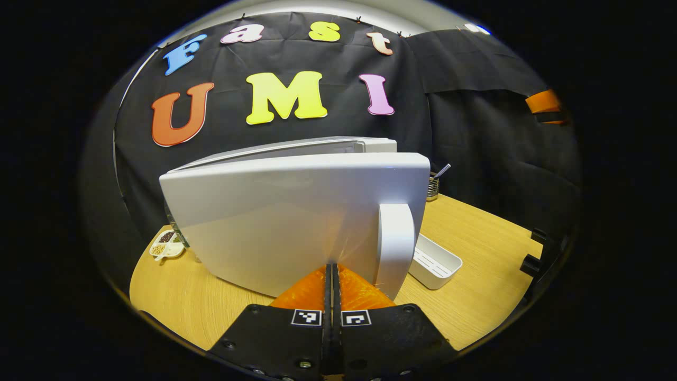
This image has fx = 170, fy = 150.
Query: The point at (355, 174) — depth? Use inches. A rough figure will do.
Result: About 4 in from the camera.
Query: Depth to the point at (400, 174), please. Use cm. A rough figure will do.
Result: It's roughly 11 cm from the lens.
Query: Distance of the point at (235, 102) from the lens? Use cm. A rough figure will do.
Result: Its depth is about 48 cm.
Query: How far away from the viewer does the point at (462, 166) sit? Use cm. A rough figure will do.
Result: Its depth is about 79 cm.
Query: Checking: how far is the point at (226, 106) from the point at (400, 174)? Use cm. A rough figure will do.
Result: 69 cm
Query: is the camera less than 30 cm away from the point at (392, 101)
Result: no
